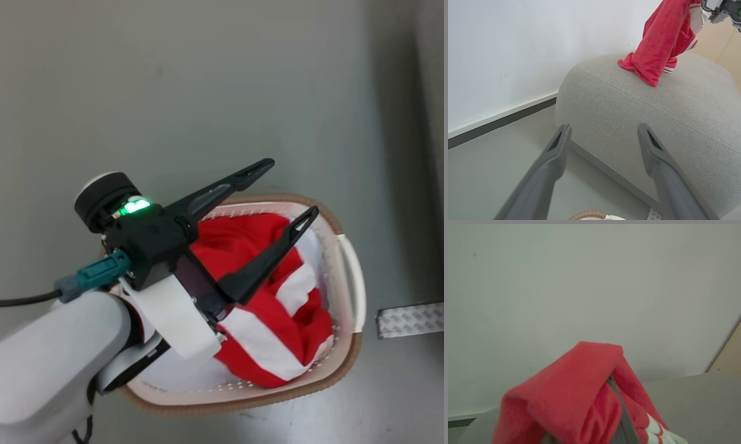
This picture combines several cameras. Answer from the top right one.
Q: Work out how far the seat at pixel (681, 121) is from the camera's viewpoint. Answer in centimetres. Digits only.
A: 37.2
Q: Give me the difference in range between the spot at (567, 103) and the spot at (647, 70), the first being farther. Answer in centimetres. Digits only.
A: 9.0
Q: Give me the direct distance from the seat at pixel (681, 121) to the dark baseboard at pixel (469, 135). Answer in centimetres. Digits only.
A: 63.7
Q: Relative to the spot at (730, 104), how far back does the dark baseboard at pixel (469, 135) sit? Answer in centimetres. Digits only.
A: 10.7
Q: Along the viewing direction, how far away is the spot at (449, 125)? Answer in centimetres. Digits only.
A: 48.7
